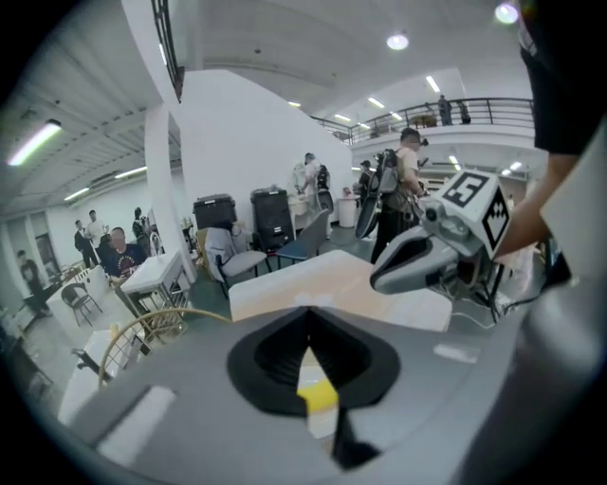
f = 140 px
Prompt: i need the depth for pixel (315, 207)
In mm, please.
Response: 2702 millimeters.

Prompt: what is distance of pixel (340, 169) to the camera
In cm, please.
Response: 359.3 centimeters.

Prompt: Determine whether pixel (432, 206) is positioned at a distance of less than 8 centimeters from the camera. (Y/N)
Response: N.

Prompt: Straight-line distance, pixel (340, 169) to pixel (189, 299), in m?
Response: 4.134 meters.

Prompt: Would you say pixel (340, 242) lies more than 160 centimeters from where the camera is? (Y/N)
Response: Y.

